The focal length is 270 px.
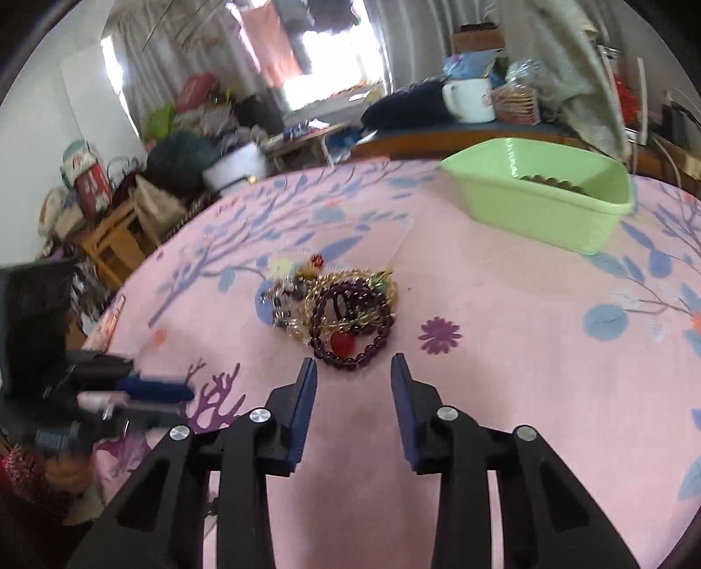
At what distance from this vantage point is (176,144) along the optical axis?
120.3cm

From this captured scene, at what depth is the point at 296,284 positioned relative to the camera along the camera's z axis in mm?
208

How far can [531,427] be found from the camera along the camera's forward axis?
2.46 inches

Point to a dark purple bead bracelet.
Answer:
[351,325]

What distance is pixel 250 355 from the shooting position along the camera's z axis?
0.621 feet

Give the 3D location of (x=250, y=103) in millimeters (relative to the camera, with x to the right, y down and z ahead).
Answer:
(-863, -1655, 1714)

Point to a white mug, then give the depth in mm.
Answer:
(469,100), 324 mm

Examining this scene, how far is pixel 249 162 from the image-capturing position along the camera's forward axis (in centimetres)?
156.0

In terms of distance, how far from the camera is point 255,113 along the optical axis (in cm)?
176.5

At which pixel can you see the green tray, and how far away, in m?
[539, 199], 0.146 m

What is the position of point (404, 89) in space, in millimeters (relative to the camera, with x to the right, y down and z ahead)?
(108, -436, 428)

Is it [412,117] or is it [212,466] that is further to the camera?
[412,117]

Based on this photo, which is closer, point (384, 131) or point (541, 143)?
point (541, 143)

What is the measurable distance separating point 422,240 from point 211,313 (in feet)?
0.709

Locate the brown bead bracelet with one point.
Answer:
(551, 182)

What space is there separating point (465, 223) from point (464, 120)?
290 millimetres

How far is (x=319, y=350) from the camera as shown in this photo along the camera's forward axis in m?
0.162

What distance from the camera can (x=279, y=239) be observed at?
31.4 centimetres

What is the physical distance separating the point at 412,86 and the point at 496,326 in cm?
55.7

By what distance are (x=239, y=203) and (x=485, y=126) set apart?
513mm

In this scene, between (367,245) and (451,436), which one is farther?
(367,245)
